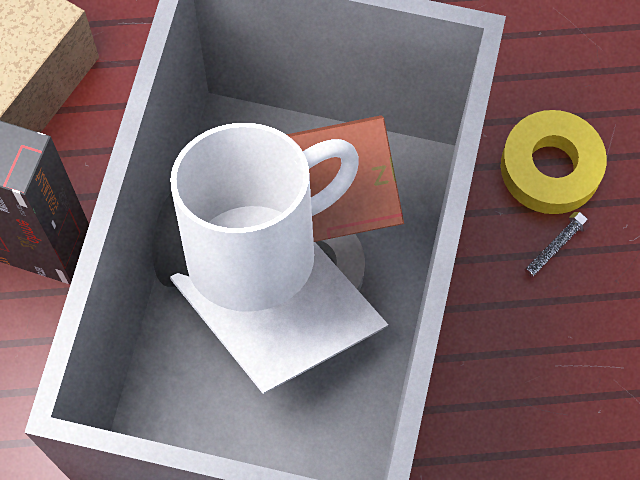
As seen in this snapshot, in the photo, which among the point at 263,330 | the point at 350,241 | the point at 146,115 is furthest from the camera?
the point at 350,241

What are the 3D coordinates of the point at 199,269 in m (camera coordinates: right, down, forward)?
(-0.066, 0.016, 0.738)

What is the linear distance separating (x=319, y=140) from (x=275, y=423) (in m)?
0.197

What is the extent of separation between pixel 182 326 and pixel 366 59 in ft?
0.703

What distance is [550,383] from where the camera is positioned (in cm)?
88.3

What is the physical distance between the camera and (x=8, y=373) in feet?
2.898

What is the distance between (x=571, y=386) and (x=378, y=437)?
0.132 meters

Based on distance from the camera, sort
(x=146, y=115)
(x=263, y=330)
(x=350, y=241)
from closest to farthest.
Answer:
(x=146, y=115)
(x=263, y=330)
(x=350, y=241)

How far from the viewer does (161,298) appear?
0.899 meters

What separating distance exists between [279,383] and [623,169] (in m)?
0.301

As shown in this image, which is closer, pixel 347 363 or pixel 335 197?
pixel 335 197

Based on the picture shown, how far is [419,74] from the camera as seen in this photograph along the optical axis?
0.853 metres

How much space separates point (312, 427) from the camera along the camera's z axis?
869 mm

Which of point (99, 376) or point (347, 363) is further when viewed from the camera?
point (347, 363)

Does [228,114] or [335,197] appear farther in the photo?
[228,114]

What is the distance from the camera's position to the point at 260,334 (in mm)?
830

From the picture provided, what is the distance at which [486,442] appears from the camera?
870 mm

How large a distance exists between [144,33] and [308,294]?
0.247 meters

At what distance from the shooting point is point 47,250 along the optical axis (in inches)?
33.17

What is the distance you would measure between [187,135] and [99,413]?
0.202 metres

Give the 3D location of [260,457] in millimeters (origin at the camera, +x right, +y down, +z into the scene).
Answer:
(-38, 140, 862)

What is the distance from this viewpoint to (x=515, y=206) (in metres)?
0.926

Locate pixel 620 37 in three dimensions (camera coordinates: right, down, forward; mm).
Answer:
(218, -147, 972)
